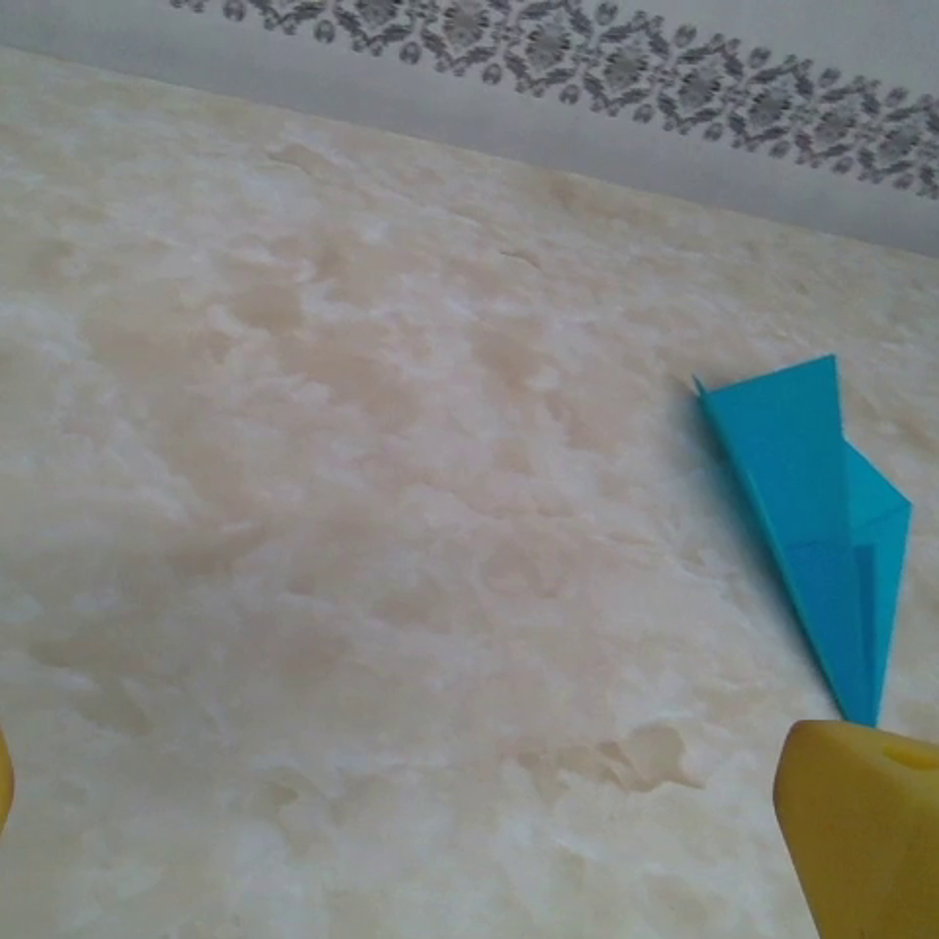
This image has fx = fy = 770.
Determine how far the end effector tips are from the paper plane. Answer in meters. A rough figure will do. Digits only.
0.36
